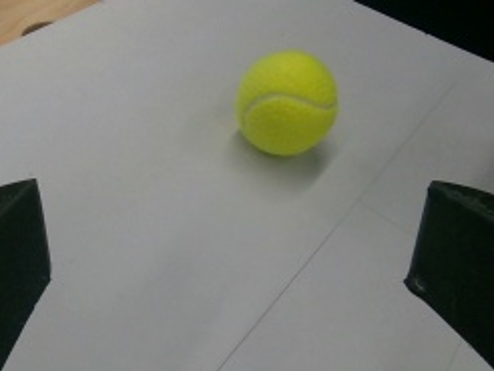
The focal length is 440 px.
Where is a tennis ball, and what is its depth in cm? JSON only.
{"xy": [286, 103], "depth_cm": 25.9}
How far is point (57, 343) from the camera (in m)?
0.213
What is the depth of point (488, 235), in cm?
7.7
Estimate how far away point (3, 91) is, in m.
0.320
